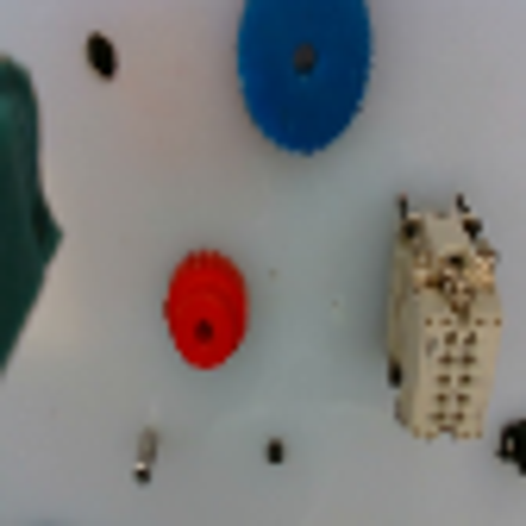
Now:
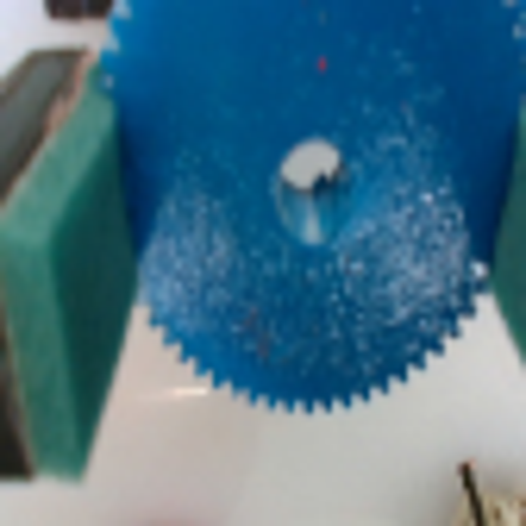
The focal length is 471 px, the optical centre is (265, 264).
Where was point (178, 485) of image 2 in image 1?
out of view
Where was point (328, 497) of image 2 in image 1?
out of view
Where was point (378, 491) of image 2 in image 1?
out of view
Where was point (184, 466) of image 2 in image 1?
out of view
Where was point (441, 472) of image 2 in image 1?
out of view
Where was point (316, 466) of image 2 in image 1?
out of view
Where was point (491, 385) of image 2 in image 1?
out of view
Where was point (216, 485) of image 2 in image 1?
out of view
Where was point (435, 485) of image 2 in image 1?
out of view
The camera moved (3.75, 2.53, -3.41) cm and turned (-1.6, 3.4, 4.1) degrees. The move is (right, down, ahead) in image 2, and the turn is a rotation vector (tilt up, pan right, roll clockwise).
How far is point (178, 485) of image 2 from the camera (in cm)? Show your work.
In image 1: out of view, so can't triangulate
Depth ≈ 33.9 cm
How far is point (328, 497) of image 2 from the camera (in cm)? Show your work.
In image 1: out of view, so can't triangulate
Depth ≈ 33.7 cm
